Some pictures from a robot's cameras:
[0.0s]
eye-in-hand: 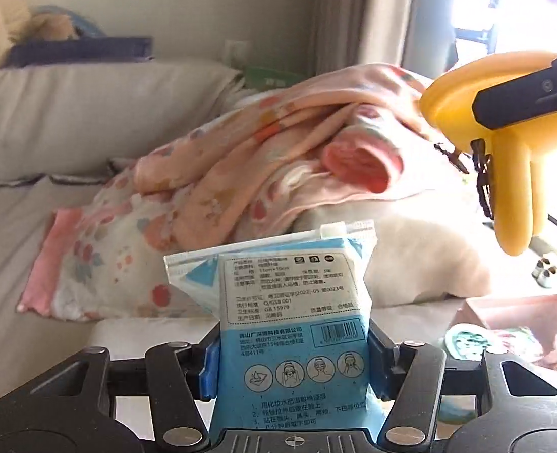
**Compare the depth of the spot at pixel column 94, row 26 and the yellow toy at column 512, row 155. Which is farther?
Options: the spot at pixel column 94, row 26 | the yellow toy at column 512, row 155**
the spot at pixel column 94, row 26

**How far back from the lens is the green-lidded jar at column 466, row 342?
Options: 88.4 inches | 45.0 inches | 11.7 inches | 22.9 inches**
11.7 inches

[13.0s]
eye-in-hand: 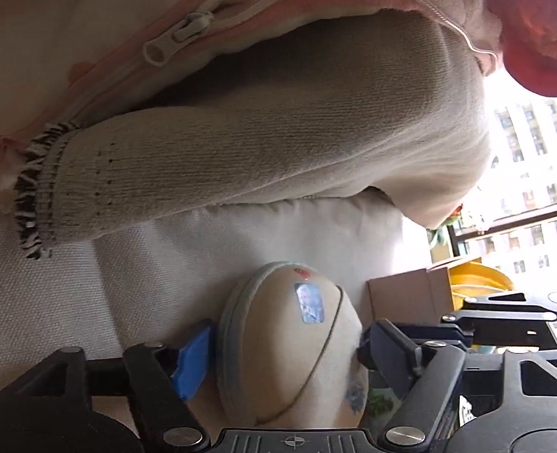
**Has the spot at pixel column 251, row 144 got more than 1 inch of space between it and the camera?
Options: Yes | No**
Yes

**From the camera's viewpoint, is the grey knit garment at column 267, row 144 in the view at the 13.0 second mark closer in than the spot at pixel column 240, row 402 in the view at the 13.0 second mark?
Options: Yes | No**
Yes

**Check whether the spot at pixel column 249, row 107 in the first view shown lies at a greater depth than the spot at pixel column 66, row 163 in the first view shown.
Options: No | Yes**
No

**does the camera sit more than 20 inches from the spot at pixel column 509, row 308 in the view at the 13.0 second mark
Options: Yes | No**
No

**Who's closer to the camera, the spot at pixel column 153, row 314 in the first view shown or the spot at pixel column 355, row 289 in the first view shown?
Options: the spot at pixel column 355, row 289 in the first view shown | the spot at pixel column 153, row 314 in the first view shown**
the spot at pixel column 355, row 289 in the first view shown

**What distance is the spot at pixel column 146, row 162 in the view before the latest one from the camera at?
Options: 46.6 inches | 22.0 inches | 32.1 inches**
22.0 inches

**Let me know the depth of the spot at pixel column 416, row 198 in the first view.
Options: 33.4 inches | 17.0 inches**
17.0 inches

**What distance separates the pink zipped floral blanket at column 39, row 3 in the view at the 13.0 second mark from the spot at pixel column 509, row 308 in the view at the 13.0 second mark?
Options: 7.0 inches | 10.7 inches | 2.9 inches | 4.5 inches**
10.7 inches

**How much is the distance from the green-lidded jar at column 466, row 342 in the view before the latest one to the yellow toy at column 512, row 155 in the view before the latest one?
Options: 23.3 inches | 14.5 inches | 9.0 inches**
9.0 inches

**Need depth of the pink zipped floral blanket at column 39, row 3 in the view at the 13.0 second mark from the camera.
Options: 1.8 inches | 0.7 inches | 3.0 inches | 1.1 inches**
3.0 inches

